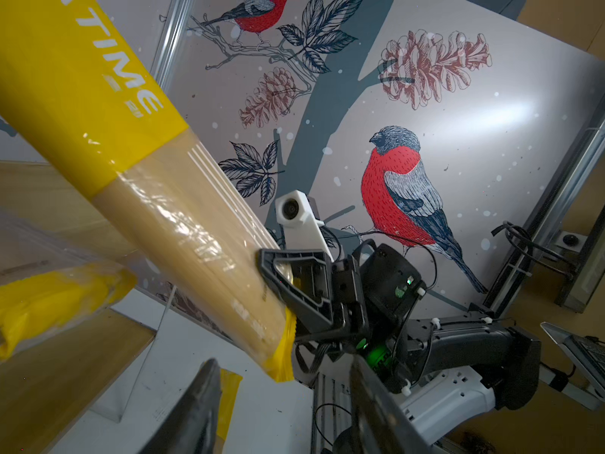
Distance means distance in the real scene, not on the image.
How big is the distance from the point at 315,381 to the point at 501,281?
0.529 meters

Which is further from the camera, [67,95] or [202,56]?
[202,56]

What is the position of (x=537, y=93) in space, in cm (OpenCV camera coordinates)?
(52.3, -28.0, 60.7)

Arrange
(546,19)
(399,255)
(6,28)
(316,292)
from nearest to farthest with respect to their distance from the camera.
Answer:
1. (6,28)
2. (316,292)
3. (399,255)
4. (546,19)

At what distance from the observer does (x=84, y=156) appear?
0.356 feet

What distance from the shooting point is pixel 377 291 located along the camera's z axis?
0.290 metres

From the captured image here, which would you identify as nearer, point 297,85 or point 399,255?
point 399,255

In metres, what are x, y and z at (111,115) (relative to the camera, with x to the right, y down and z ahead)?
(-0.092, -0.050, 0.114)

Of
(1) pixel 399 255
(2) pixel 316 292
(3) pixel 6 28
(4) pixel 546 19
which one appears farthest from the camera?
(4) pixel 546 19

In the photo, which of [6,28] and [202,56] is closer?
[6,28]

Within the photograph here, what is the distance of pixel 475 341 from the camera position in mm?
368

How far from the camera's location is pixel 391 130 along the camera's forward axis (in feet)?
2.091

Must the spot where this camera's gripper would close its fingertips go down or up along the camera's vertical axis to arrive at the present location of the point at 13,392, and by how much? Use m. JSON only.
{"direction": "down", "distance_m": 0.102}

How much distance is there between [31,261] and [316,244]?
0.215m

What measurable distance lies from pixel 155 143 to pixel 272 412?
598 millimetres

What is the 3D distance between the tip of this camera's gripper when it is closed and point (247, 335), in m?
0.072

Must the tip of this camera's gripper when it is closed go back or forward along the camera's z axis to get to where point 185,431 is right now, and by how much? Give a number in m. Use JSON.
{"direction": "back", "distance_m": 0.033}

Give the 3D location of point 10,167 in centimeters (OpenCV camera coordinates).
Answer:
(-31.2, -5.9, 24.7)

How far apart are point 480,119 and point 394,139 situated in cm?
19.2

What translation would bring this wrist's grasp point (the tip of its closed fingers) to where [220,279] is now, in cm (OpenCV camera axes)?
(-4.1, -2.0, 5.4)

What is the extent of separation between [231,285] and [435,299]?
679 millimetres

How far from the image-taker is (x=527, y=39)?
59.1 centimetres

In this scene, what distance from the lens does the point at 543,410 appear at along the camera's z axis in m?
0.732

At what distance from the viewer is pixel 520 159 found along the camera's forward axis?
2.073 feet

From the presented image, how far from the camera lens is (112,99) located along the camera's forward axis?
0.116 meters

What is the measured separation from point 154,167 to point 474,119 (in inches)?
28.20

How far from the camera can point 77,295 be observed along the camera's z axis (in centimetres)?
12.1
